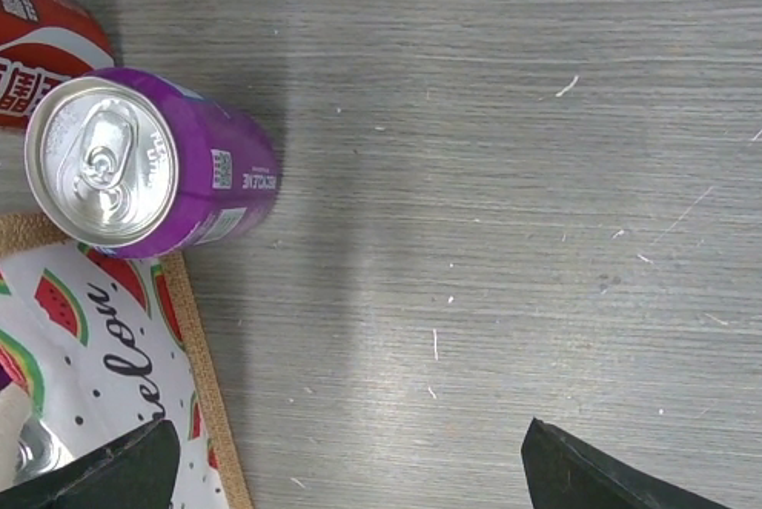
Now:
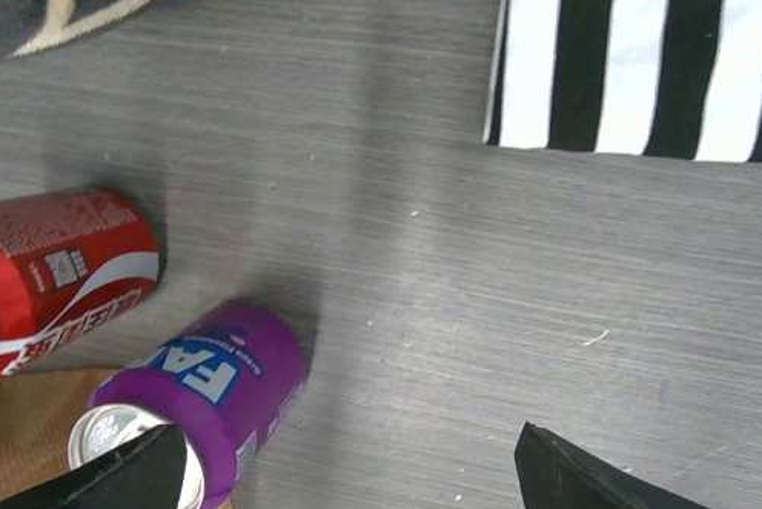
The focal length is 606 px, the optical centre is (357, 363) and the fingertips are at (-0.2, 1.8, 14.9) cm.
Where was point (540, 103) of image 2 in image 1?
out of view
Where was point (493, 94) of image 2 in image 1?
out of view
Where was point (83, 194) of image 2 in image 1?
out of view
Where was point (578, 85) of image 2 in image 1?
out of view
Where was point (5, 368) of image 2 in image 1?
out of view
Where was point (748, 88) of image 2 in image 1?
out of view
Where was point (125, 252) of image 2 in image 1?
[78, 33]
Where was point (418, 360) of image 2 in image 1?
[392, 143]
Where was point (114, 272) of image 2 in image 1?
[67, 44]
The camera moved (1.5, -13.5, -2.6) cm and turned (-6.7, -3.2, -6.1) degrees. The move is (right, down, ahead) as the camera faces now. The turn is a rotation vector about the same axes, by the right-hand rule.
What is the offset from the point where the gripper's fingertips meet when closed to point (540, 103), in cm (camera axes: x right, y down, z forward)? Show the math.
Match in image 1: out of view, so can't triangulate
Estimated depth ≈ 23.5 cm
Right of the camera ≈ 7.2 cm
Down from the camera ≈ -10.2 cm
From the fingertips = (right, down, depth) - fingertips = (7.2, -10.2, 23.5) - (-0.2, 1.8, 14.9) = (7.4, -12.0, 8.6) cm
If I closed now, would that point be between the fingertips? no
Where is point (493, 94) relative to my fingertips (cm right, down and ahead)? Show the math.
Match in image 1: out of view, so can't triangulate
Estimated depth ≈ 23.6 cm
Right of the camera ≈ 5.4 cm
Down from the camera ≈ -10.6 cm
From the fingertips = (right, down, depth) - fingertips = (5.4, -10.6, 23.6) - (-0.2, 1.8, 14.9) = (5.6, -12.4, 8.7) cm
If I closed now, would that point be between the fingertips? no
